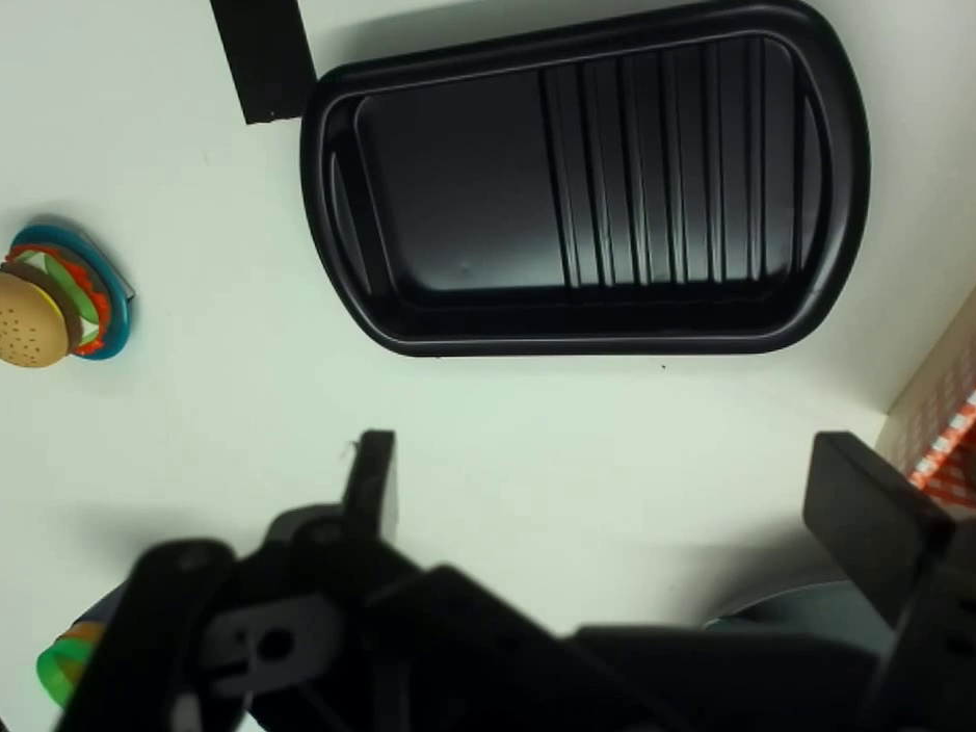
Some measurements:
**Locate the burger toy with one point. It may not be in the frame, in which case answer unknown.**
(27, 315)

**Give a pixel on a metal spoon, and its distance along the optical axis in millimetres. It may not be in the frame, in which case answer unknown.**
unknown

